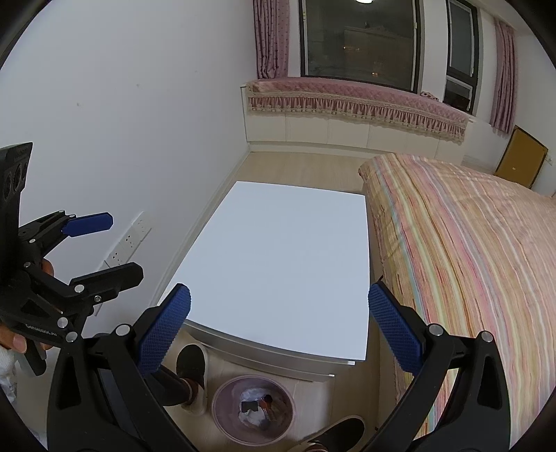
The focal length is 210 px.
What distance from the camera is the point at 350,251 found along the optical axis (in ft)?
1.264

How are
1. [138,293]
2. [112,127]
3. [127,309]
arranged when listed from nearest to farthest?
[112,127], [127,309], [138,293]

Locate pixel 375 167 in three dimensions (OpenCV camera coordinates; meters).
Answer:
(0.436, -0.263, 0.863)

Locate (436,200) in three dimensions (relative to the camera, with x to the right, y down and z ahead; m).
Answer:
(0.563, -0.090, 0.604)

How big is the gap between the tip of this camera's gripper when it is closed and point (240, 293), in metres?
0.227

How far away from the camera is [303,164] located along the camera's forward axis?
164.2cm

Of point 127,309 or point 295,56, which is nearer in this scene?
point 127,309

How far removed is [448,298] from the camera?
14.24 inches

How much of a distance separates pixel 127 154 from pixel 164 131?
0.228 meters

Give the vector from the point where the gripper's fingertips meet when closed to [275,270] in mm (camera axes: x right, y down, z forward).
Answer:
(-6, 40, 236)

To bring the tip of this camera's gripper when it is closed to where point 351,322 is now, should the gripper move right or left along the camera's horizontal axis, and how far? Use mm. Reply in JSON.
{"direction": "right", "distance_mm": 109}

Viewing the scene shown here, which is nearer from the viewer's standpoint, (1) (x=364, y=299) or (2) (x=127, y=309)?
(1) (x=364, y=299)

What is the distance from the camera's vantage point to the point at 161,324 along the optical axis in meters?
0.077

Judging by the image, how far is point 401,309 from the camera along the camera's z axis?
8.0cm

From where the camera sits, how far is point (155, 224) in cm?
78.2

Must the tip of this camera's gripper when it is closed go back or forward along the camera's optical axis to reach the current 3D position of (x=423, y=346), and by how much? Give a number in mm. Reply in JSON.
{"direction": "back", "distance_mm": 71}

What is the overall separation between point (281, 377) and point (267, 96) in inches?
68.43

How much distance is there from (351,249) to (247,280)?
0.655ft

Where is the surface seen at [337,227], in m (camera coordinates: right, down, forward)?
(0.123, 0.004, 0.432)

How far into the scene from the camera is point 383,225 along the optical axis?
650 millimetres

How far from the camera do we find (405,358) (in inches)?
2.53

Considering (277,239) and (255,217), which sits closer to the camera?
(277,239)

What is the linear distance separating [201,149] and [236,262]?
91.2 cm

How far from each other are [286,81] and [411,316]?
1.729m

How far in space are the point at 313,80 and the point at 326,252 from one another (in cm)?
163.5

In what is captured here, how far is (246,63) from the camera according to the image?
4.674 ft

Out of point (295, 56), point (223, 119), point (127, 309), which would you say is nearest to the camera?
point (127, 309)
